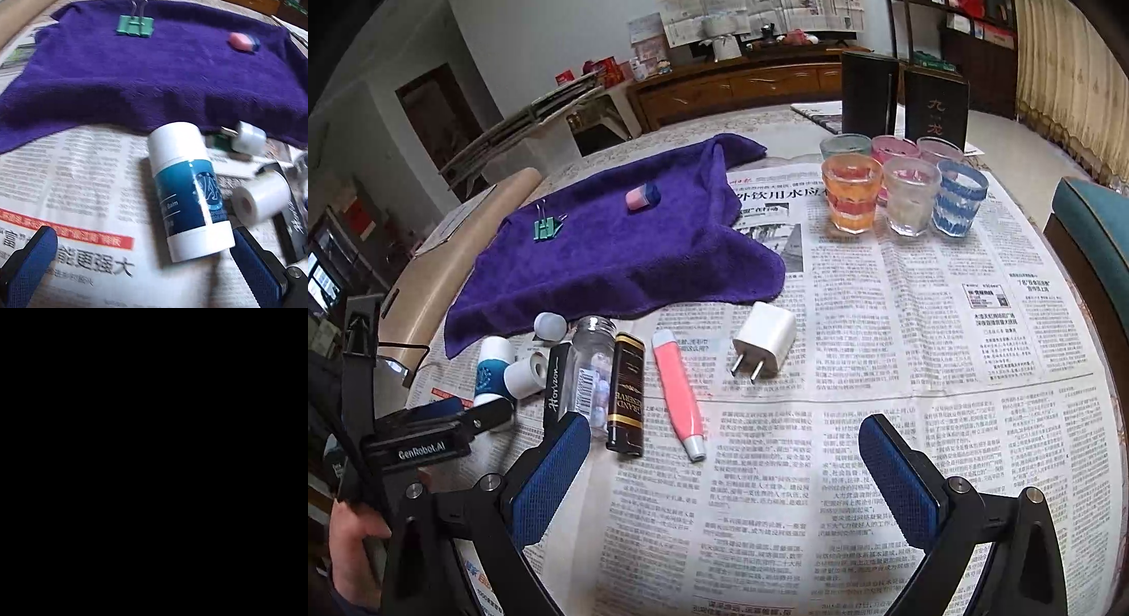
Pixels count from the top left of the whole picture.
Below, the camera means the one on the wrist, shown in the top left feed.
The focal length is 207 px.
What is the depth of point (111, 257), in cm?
11.1
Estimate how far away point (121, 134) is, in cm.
14.8
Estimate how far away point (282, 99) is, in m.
0.130
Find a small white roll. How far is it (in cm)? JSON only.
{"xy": [260, 199], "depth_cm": 10.3}
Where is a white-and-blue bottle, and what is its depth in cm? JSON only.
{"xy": [188, 191], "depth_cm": 9.9}
